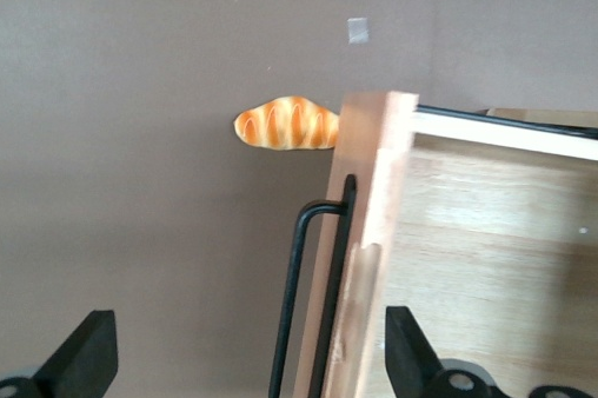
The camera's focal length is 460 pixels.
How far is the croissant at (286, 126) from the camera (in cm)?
53.8
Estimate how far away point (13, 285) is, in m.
0.564
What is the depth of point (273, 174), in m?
0.567
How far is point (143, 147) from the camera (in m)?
0.555
